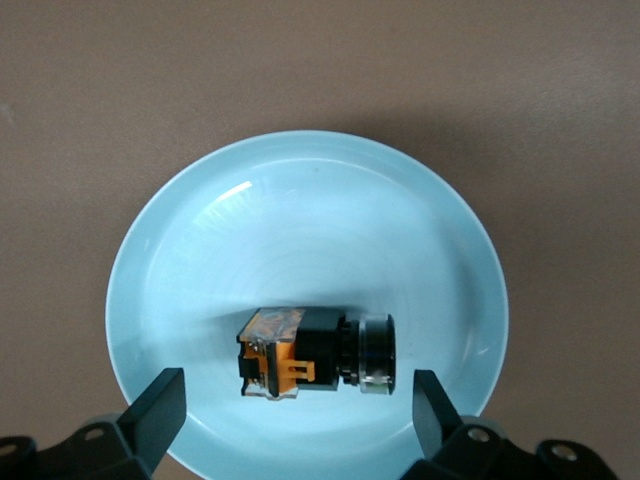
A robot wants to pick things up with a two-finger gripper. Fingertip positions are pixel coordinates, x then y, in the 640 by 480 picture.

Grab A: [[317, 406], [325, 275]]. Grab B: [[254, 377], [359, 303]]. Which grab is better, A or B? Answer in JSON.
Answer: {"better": "A", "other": "slips"}

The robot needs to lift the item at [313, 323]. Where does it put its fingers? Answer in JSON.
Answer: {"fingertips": [[314, 290], [319, 391]]}

